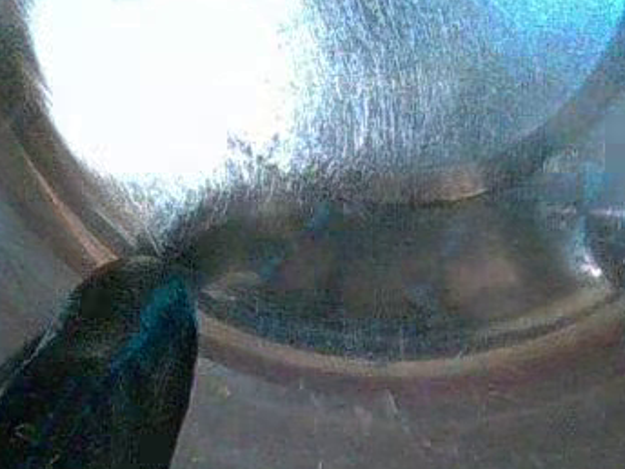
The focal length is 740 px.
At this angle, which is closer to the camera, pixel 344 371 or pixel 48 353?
pixel 48 353

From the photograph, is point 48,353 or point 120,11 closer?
point 48,353

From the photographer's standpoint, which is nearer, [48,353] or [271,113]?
[48,353]

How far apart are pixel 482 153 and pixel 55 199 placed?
0.07m

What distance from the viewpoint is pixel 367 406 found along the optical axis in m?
0.11

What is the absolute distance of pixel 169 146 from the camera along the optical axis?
112 mm

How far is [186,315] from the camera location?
0.300 feet

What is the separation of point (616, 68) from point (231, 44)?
5.8 cm

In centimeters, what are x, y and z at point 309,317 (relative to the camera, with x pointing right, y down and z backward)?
(0.0, 1.4, -12.0)

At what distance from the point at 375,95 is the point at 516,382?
0.05m

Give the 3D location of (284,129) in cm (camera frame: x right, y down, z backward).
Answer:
(-0.4, -1.5, -11.2)

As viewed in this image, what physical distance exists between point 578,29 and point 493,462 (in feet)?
0.22

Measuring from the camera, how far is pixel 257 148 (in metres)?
0.11

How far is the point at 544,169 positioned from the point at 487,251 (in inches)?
0.63

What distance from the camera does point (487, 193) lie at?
11.7 centimetres

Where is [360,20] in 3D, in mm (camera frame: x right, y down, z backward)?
(7, -31, -109)

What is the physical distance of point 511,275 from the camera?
11.8cm

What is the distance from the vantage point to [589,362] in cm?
11.1

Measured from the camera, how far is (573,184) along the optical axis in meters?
0.12

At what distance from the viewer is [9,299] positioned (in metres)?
0.10

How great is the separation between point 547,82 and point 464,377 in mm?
48
